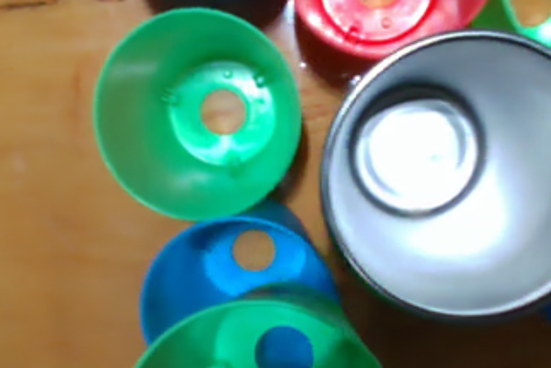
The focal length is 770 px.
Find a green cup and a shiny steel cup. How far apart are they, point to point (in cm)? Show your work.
Green cup: at (199, 172), depth: about 36.1 cm
Shiny steel cup: at (473, 158), depth: about 36.4 cm
Offset across the image: about 12.9 cm
Depth offset = 36.4 - 36.1 = 0.3 cm
Total distance = sqrt(offset across the image^2 + depth offset^2) = sqrt(12.9^2 + 0.3^2) = 12.9 cm
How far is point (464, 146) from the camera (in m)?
0.364
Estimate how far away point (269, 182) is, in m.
0.323
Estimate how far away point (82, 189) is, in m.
0.383
